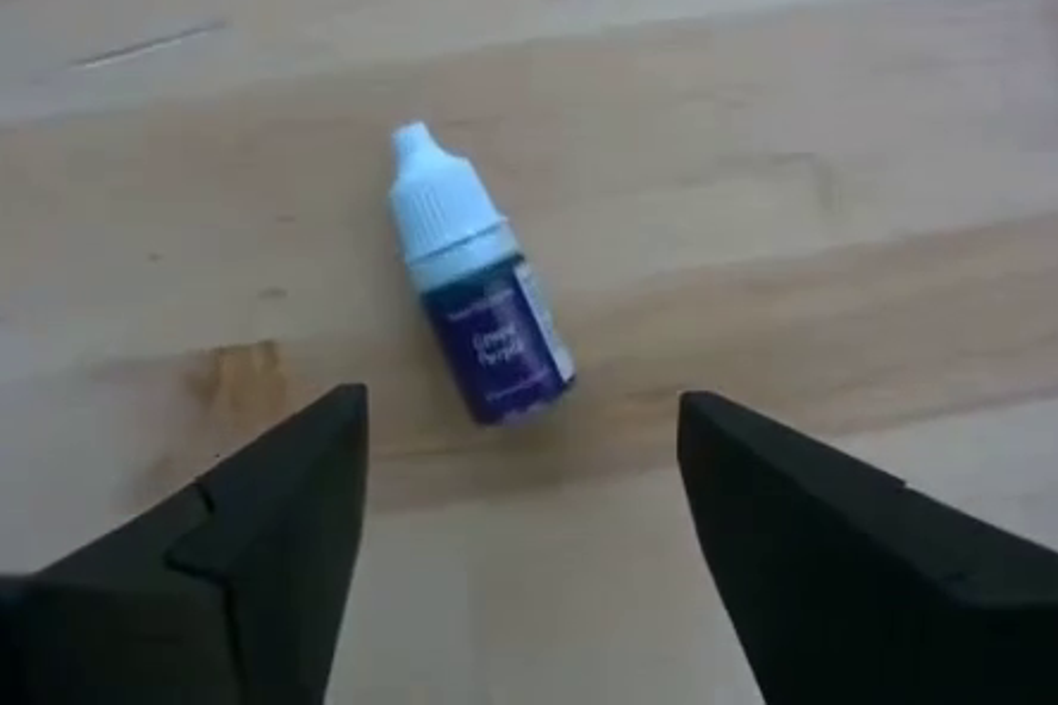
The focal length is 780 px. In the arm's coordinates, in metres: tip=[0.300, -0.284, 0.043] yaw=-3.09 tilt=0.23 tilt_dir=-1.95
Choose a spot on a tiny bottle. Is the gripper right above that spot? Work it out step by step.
Tiny bottle: at (473, 275)
Where the gripper would land: (514, 398)
Offset right in the picture ~ -0.006 m
Offset up in the picture ~ 0.019 m
Picture right, in the arm's axes = (cos(yaw), sin(yaw)) = (cos(-3.09), sin(-3.09)) = (-0.999, -0.052)
Picture up, in the arm's axes = (-sin(yaw), cos(yaw)) = (0.052, -0.999)
Move = offset right * picture right + offset up * picture up = -0.006 * (-0.999, -0.052) + 0.019 * (0.052, -0.999) = (0.007, -0.019) m
Target = tip + move = (0.300, -0.284) + (0.007, -0.019) = (0.307, -0.303) m
Distance to move = sqrt(0.007**2 + (-0.019)**2) = 0.02025 m
Lined up (within 0.02 m)? 0.02025 >= 0.02, so no
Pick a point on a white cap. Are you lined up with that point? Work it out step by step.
White cap: at (439, 201)
Where the gripper would land: (514, 398)
Offset right in the picture ~ -0.011 m
Offset up in the picture ~ 0.031 m
Picture right, in the arm's axes = (cos(yaw), sin(yaw)) = (cos(-3.09), sin(-3.09)) = (-0.999, -0.052)
Picture up, in the arm's axes = (-sin(yaw), cos(yaw)) = (0.052, -0.999)
Move = offset right * picture right + offset up * picture up = -0.011 * (-0.999, -0.052) + 0.031 * (0.052, -0.999) = (0.013, -0.030) m
Target = tip + move = (0.300, -0.284) + (0.013, -0.030) = (0.313, -0.314) m
Distance to move = sqrt(0.013**2 + (-0.030)**2) = 0.033 m
Lined up (within 0.02 m)? 0.033 >= 0.02, so no
